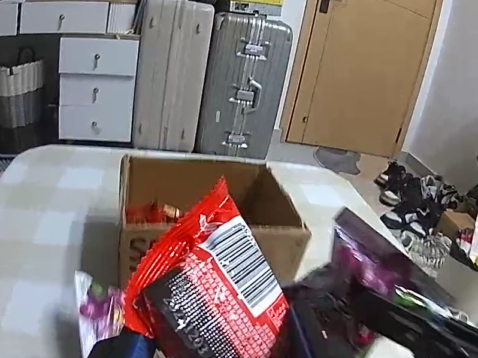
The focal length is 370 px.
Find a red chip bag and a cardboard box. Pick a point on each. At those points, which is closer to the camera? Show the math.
Red chip bag: at (203, 293), depth ≈ 11.4 cm
Cardboard box: at (171, 182), depth ≈ 56.2 cm
Depths: 11.4 < 56.2
Answer: red chip bag
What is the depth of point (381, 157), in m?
2.752
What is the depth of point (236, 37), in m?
1.563
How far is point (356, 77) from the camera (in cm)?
241.3
